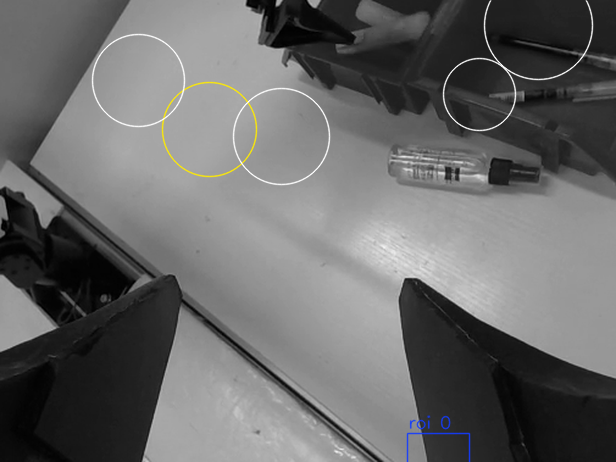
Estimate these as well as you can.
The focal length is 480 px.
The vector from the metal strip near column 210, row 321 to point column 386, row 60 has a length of 33 cm.
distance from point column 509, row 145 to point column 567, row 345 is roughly 17 cm
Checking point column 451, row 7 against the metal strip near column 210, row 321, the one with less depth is point column 451, row 7.
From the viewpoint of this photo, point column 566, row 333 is 36 cm away.
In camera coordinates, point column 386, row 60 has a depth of 50 cm.
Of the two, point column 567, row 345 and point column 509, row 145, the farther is point column 509, row 145.
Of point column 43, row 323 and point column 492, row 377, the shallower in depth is point column 492, row 377.
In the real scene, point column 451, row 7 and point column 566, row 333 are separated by 28 cm, point to point.
